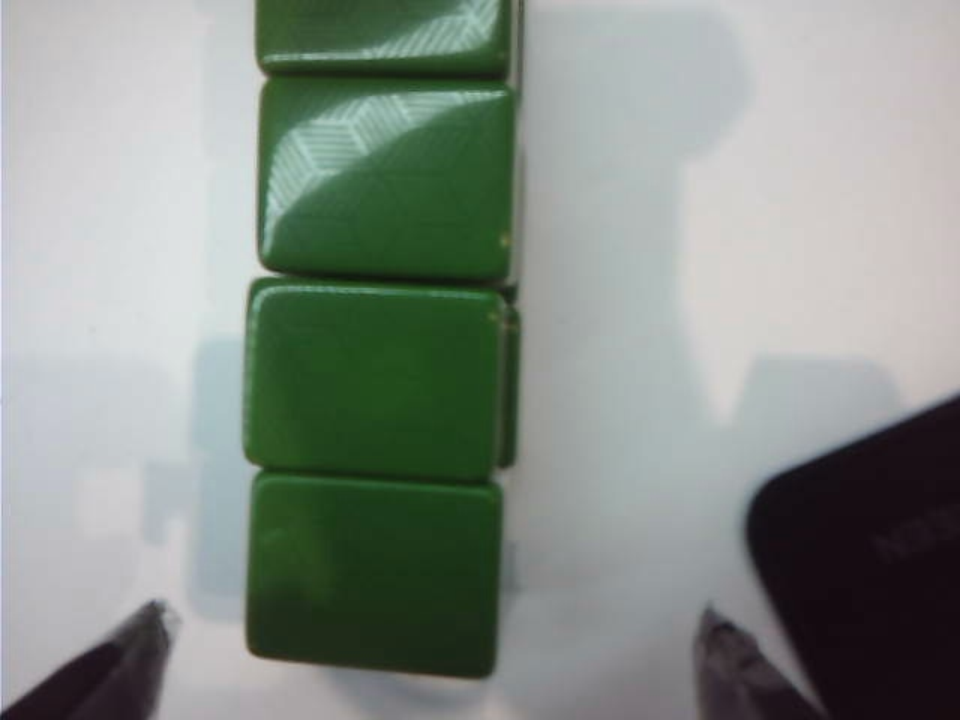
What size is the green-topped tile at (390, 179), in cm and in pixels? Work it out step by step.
Real span ≈ 4.2 cm
Endpoints: (260, 176), (512, 182)
Span in pixels = √((512 - 260)² + (182 - 176)²) = 252 px
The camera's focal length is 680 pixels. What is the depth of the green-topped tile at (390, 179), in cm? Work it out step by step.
Distance = focal length × real span / span in pixels = 680 × 4.2 / 252 = 11.3 cm
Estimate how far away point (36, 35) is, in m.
0.163
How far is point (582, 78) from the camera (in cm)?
15.5
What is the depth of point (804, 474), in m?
0.148
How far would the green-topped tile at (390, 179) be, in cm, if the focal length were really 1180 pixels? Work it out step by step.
Distance = focal length × real span / span in pixels = 1180 × 4.2 / 252 = 19.7 cm
